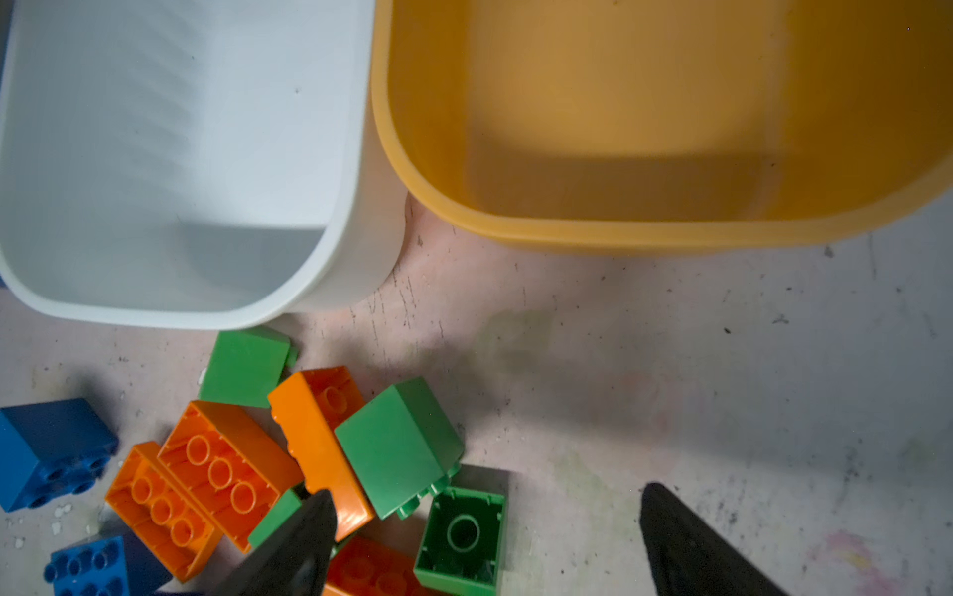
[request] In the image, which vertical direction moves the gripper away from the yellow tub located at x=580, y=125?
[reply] down
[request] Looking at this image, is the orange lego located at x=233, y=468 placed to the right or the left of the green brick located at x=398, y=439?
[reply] left
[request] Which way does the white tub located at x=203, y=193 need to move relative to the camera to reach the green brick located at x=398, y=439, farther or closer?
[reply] closer
